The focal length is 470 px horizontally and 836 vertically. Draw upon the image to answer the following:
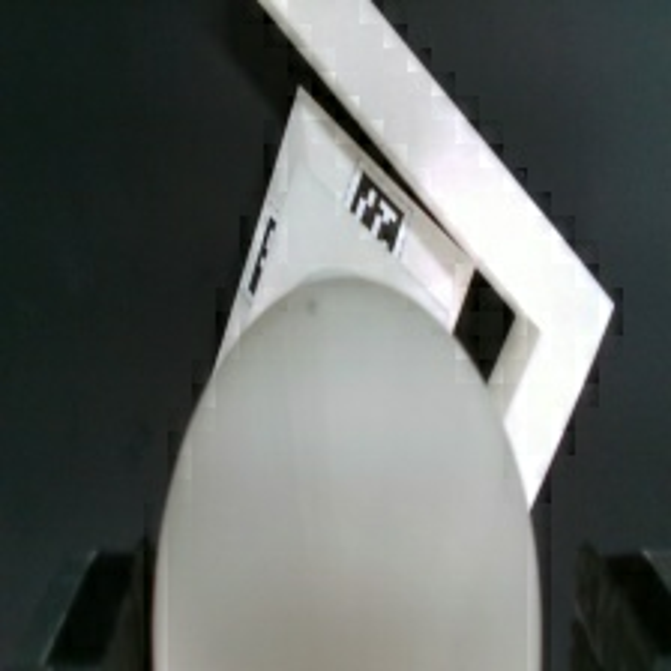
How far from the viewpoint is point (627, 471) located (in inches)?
8.18

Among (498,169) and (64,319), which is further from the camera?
(64,319)

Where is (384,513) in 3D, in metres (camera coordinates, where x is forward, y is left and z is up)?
(0.064, -0.006, -0.014)

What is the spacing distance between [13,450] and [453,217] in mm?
209

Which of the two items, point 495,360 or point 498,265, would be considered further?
point 495,360

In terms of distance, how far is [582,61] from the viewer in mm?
197

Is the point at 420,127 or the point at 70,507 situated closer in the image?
the point at 420,127

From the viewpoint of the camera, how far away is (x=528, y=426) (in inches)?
7.08

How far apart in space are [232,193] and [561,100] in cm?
14.2

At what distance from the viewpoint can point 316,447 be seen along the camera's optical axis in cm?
6.6

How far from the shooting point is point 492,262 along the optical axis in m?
0.176

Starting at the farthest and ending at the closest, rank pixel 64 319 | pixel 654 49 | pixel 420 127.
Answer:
pixel 64 319 → pixel 654 49 → pixel 420 127

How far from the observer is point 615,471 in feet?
0.682

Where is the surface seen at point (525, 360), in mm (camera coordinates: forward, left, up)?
(181, -71, -7)

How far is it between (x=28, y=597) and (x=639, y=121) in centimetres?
30.2

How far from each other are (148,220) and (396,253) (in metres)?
0.111

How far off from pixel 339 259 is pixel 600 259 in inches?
4.88

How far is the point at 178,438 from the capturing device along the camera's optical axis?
21.9cm

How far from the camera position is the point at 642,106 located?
0.645 feet

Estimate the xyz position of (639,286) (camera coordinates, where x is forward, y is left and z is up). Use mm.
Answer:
(202, -127, 11)

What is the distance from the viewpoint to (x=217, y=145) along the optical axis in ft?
0.680

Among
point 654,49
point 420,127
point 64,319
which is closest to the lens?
point 420,127

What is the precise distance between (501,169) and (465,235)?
0.060ft
